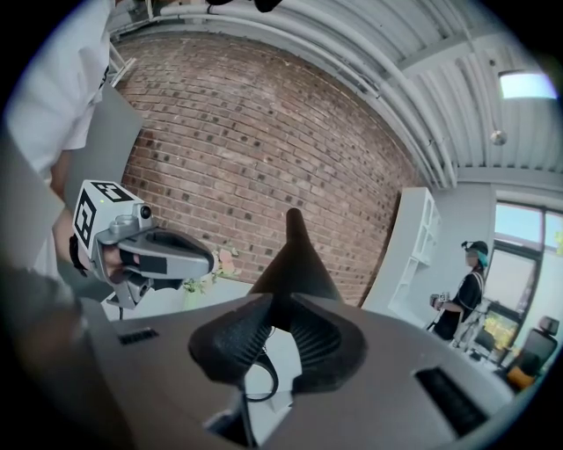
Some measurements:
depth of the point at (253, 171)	71 centimetres
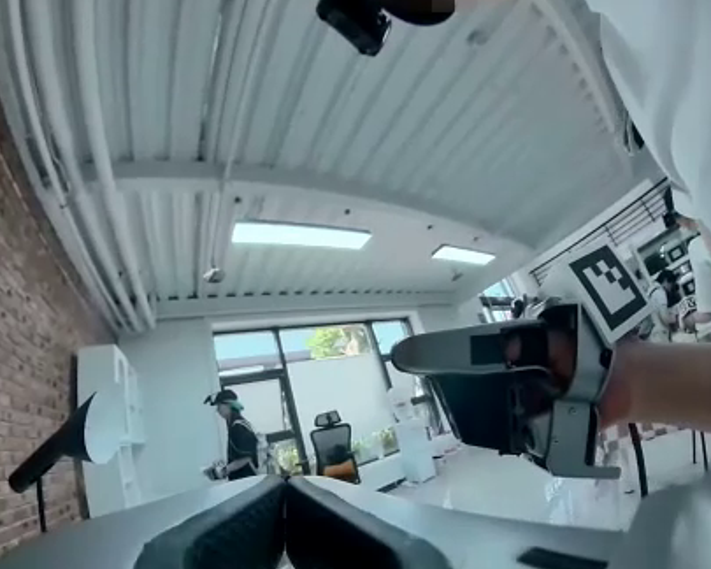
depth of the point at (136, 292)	176 centimetres
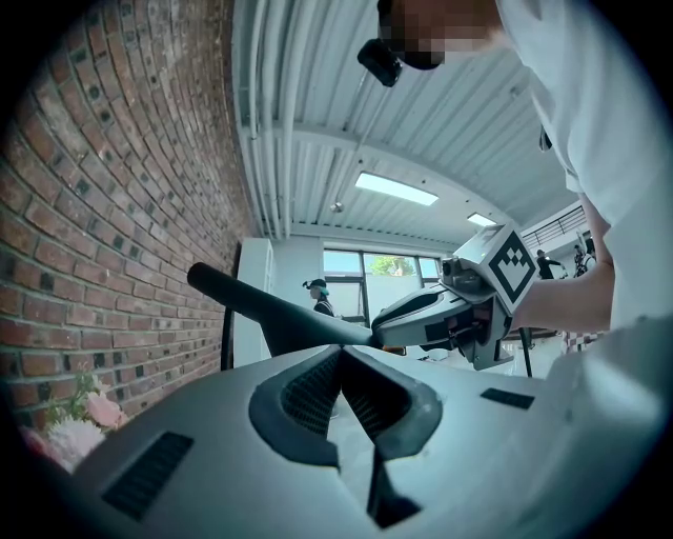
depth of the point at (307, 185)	213 centimetres
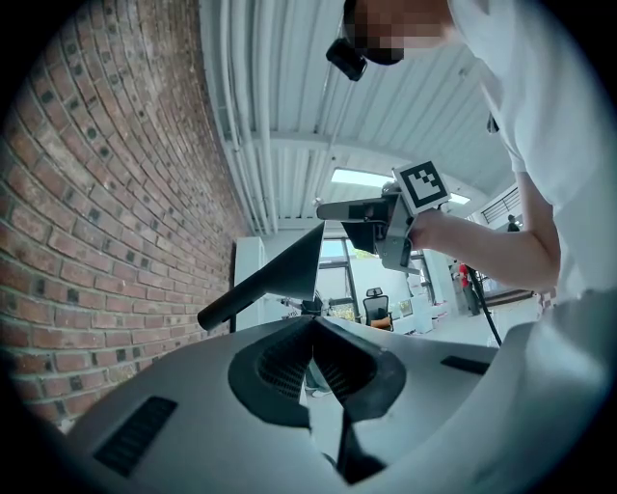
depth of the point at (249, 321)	127 centimetres
